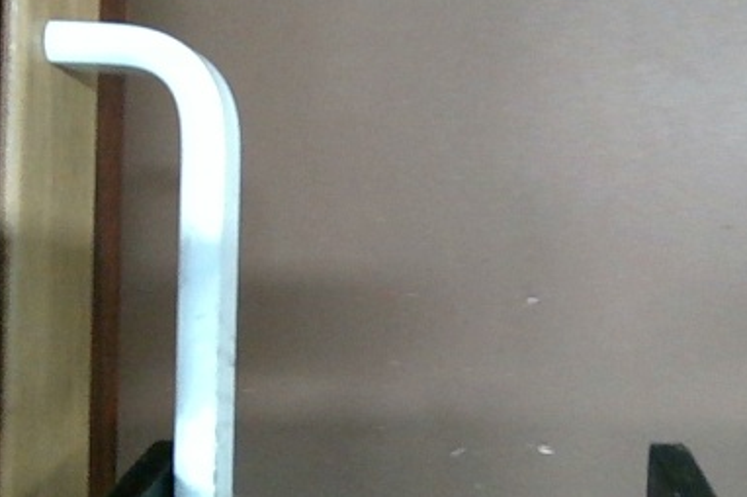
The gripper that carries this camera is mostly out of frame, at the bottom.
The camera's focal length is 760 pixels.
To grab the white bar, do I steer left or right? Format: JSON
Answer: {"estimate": "left"}
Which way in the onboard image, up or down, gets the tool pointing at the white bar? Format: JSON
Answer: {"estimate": "up"}
